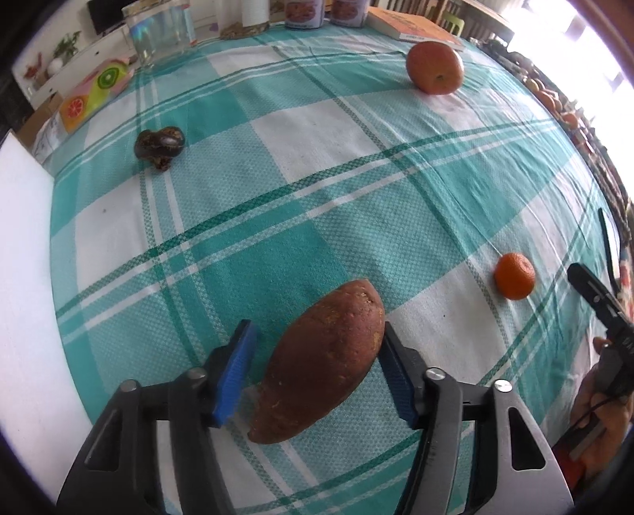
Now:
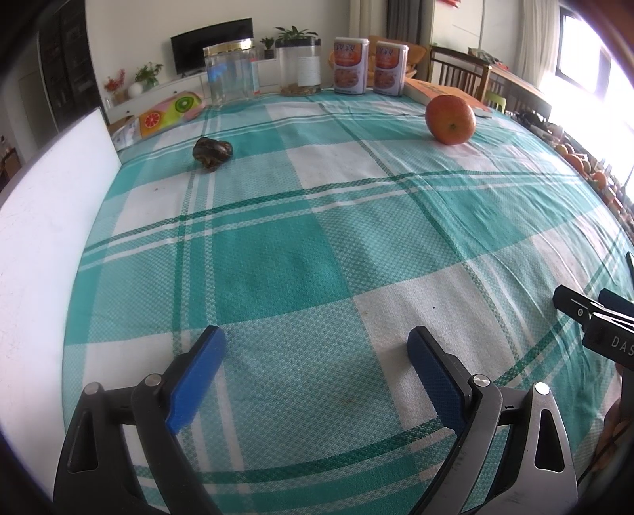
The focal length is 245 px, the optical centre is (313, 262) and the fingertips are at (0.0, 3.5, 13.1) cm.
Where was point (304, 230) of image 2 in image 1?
[307, 248]
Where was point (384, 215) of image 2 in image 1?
[388, 213]
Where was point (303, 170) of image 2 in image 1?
[281, 154]
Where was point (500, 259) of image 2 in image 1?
[496, 247]
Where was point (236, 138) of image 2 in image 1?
[182, 112]
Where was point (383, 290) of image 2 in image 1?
[401, 309]
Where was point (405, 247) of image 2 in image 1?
[414, 252]
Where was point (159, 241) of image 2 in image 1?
[138, 292]
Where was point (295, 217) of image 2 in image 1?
[291, 230]
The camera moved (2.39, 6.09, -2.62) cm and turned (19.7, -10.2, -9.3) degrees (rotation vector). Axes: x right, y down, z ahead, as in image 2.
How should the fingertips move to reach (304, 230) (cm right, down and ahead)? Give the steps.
Same point in image 1: (307, 248)
Lens distortion: small
Without the rotation = (307, 248) rotated by (-19.7, 10.2, 9.3) degrees = (347, 337)
Disparity in y = 337 - 230 = 107 px
Pixels from centre = 337 - 262 = 75 px
Depth = (focal length * move down - pixels from centre * move ahead) / disparity = (245 * 6.09 - 75 * (-2.62)) / 107 = (1492.05 - (-196.5)) / 107 = 1688.55 / 107 = 15.8 cm
Right of the camera = (x - centre x) * depth / focal length = (304 - 313) * 15.8 / 245 = -0.6 cm
Down from the camera = (y - centre y) * depth / focal length = (230 - 262) * 15.8 / 245 = -2.1 cm
Offset = (right, down, depth) - fingertips = (-0.6, -2.1, 15.8) - (0.0, 3.5, 13.1) = (-0.6, -5.6, 2.7) cm
Between the fingers? no
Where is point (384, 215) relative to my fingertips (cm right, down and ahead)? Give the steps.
Same point in image 1: (388, 213)
Lens distortion: small
Without the rotation = (388, 213) rotated by (-19.7, 10.2, 9.3) degrees = (440, 315)
Disparity in y = 315 - 215 = 100 px
Pixels from centre = 315 - 262 = 53 px
Depth = (focal length * move down - pixels from centre * move ahead) / disparity = (245 * 6.09 - 53 * (-2.62)) / 100 = (1492.05 - (-138.86)) / 100 = 1630.91 / 100 = 16.3 cm
Right of the camera ≈ 4.9 cm
Down from the camera ≈ -3.2 cm
Offset = (right, down, depth) - fingertips = (4.9, -3.2, 16.3) - (0.0, 3.5, 13.1) = (4.9, -6.7, 3.2) cm
Between the fingers? no
